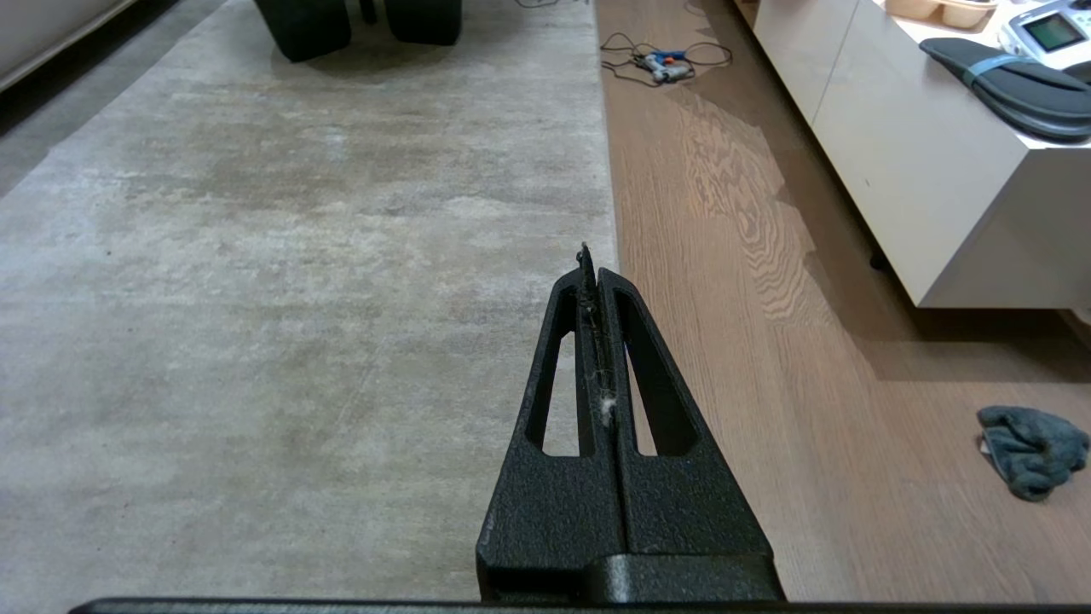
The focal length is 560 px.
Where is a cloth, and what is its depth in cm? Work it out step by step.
Pixel: (1030, 448)
Edges: (994, 469), (1060, 417)
Apparent size = sqrt((1060 - 994)**2 + (469 - 417)**2) = 84 px
Real size ~ 11.4 cm
Depth = focal length * real size / apparent size = 560 * 11.4 / 84 = 76.0 cm
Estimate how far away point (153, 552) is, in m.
0.746
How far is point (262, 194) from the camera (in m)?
1.274
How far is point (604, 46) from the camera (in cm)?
181.4
